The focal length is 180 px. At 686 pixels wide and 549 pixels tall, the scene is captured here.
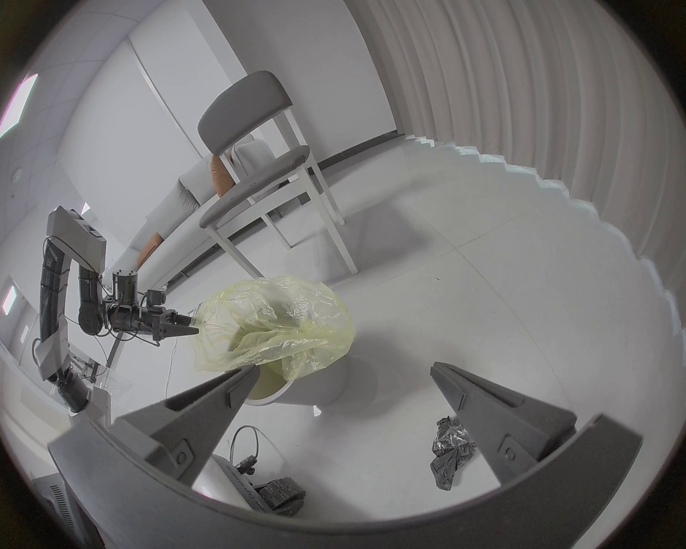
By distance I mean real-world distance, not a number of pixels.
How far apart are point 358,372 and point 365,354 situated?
0.173 feet

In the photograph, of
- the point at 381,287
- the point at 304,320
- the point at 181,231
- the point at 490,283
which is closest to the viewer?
the point at 304,320

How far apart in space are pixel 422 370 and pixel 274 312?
0.367m

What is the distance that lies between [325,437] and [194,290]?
157.1 cm

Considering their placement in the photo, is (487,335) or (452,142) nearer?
(487,335)

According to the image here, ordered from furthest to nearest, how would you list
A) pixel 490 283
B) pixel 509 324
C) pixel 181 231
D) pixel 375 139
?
1. pixel 375 139
2. pixel 181 231
3. pixel 490 283
4. pixel 509 324

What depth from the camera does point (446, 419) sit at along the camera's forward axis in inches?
11.42

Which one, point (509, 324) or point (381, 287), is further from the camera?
point (381, 287)

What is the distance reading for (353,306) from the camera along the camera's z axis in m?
0.607

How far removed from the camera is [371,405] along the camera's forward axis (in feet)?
1.287

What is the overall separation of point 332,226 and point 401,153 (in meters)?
1.333

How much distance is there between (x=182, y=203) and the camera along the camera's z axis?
1.485 metres

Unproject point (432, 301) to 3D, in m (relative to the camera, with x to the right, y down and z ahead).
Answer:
(0.264, 0.079, 0.500)

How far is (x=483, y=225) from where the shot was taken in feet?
1.910

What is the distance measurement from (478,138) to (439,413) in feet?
4.600

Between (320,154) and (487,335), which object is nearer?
(487,335)

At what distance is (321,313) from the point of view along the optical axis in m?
0.281

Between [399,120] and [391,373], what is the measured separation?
7.473 ft

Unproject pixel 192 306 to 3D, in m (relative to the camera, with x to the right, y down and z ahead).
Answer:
(-1.122, 0.239, 1.150)

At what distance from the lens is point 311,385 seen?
321 millimetres

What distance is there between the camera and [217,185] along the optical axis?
1.012m

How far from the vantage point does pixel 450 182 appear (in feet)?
2.742

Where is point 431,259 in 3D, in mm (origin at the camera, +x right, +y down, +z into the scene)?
(307, -51, 593)
